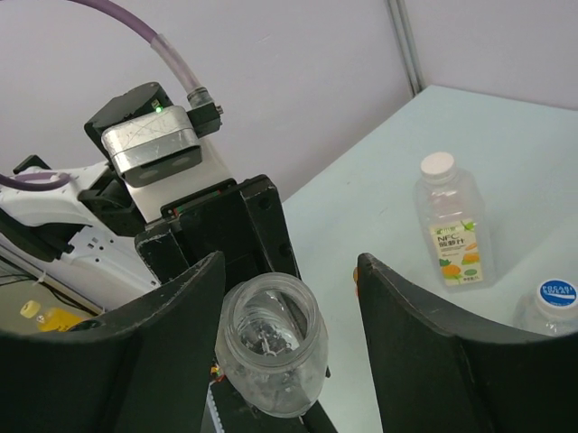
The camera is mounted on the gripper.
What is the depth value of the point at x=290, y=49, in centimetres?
79.4
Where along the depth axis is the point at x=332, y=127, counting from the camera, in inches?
36.8
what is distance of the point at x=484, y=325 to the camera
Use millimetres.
75
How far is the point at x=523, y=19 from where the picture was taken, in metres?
0.633
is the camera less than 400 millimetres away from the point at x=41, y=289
No.
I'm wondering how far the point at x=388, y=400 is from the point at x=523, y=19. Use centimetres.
77.8
